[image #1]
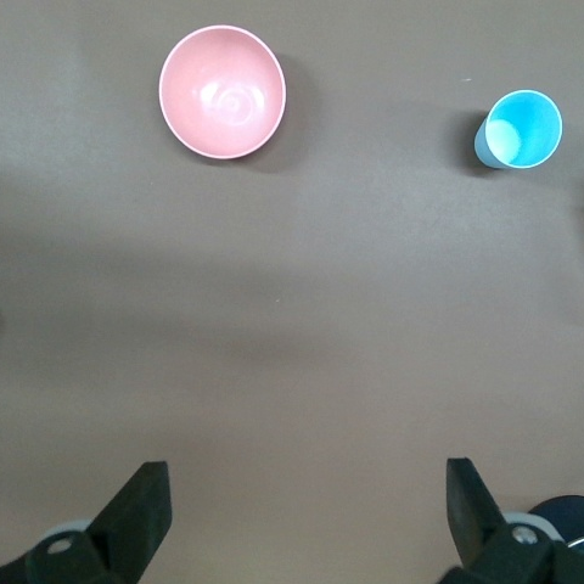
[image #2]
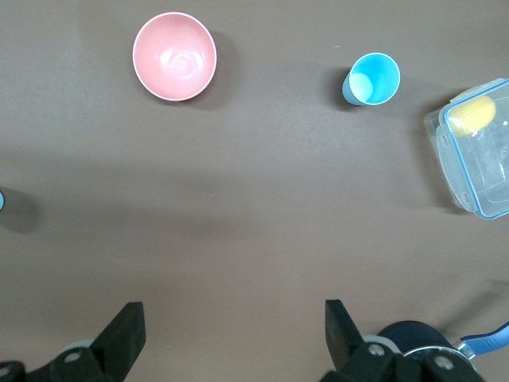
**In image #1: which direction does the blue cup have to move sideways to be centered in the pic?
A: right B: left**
B

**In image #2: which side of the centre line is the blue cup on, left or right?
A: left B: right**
B

